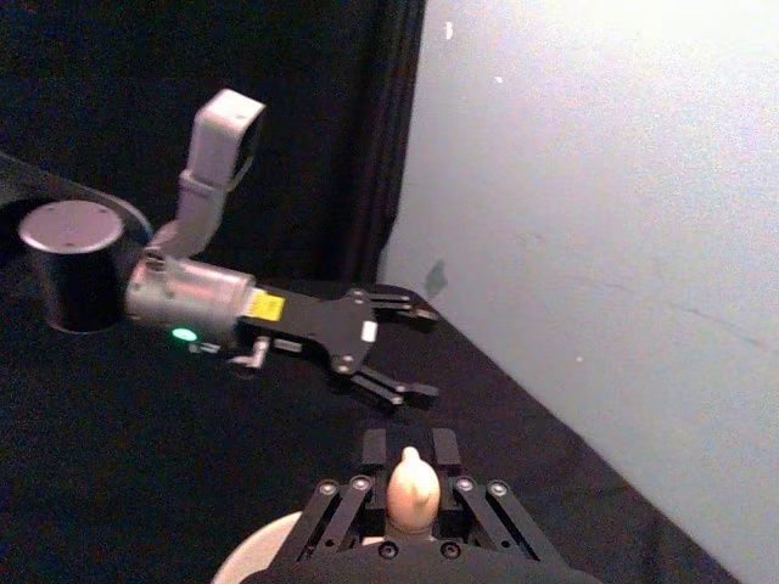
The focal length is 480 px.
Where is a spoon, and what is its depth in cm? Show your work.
Location: (413, 490)
Endpoints: (387, 485), (440, 496)
Size in pixels = sqrt((440 - 387)^2 + (496 - 485)^2) = 54 px
Real size ≈ 1.6 cm
Depth = focal length * real size / size in pixels = 480 * 1.6 / 54 = 14.2 cm
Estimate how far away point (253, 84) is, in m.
0.837
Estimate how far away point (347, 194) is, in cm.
97.3
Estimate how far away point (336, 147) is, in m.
0.935
